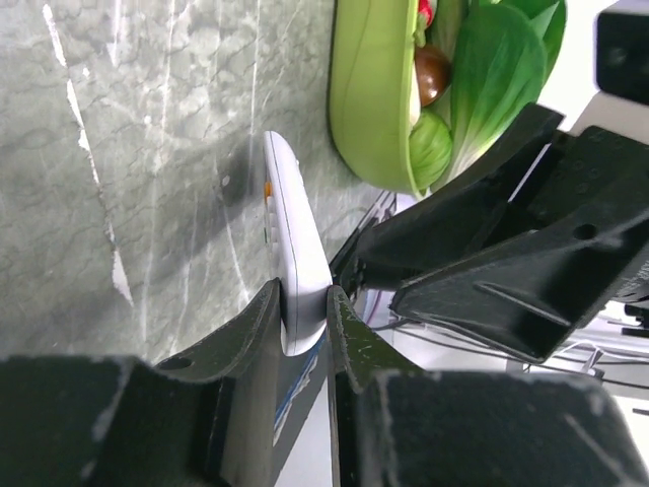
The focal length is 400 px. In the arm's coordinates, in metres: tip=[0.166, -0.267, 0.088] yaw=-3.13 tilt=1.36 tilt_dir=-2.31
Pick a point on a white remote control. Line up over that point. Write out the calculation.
White remote control: pixel (298, 259)
Going straight down, the gripper lands at: (140, 279)
Error right in the picture ~ -0.008 m, after correcting for the viewing angle (in raw pixels, the point is right of the landing spot)
Error up in the picture ~ 0.013 m
Picture right, in the arm's axes = (cos(yaw), sin(yaw)) = (cos(-3.13), sin(-3.13)) = (-1.000, -0.012)
Picture up, in the arm's axes = (-sin(yaw), cos(yaw)) = (0.012, -1.000)
Move = error right * picture right + error up * picture up = -0.008 * (-1.000, -0.012) + 0.013 * (0.012, -1.000) = (0.008, -0.013) m
New position = tip + move = (0.166, -0.267) + (0.008, -0.013) = (0.174, -0.280) m
Length of the move = sqrt(0.008**2 + (-0.013)**2) = 0.015 m
Lined up before moving (within 0.02 m)? 0.015 < 0.02, so yes
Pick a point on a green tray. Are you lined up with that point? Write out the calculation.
Green tray: pixel (372, 56)
Going straight down, the gripper lands at: (140, 279)
Error right in the picture ~ 0.212 m
Error up in the picture ~ 0.165 m
Picture right, in the arm's axes = (cos(yaw), sin(yaw)) = (cos(-3.13), sin(-3.13)) = (-1.000, -0.012)
Picture up, in the arm's axes = (-sin(yaw), cos(yaw)) = (0.012, -1.000)
Move = error right * picture right + error up * picture up = 0.212 * (-1.000, -0.012) + 0.165 * (0.012, -1.000) = (-0.210, -0.168) m
New position = tip + move = (0.166, -0.267) + (-0.210, -0.168) = (-0.044, -0.435) m
Length of the move = sqrt((-0.210)**2 + (-0.168)**2) = 0.269 m
Lined up (within 0.02 m)? 0.269 >= 0.02, so no
